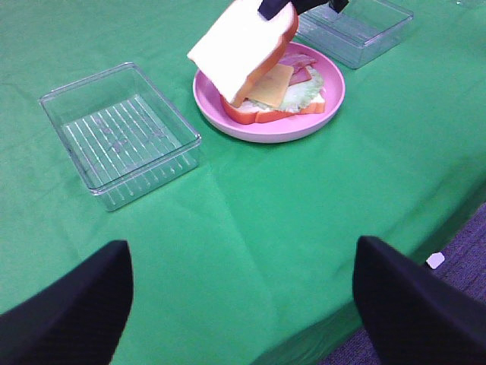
(1) Report the distance the container near (129, 142) lies ahead of the fingertips along the gripper's heading. Give it in centimetres. Leave out the unit.
Solution: 37.3
(2) Robot, is the plate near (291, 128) under 60 cm from your finger tips? Yes or no?
Solution: Yes
(3) Lateral shift needed to align the end effector with the green cloth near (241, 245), in centimetres?
Solution: right by 0.4
(4) What direction, left or right, puts the gripper in line with the container near (129, 142)?
Solution: left
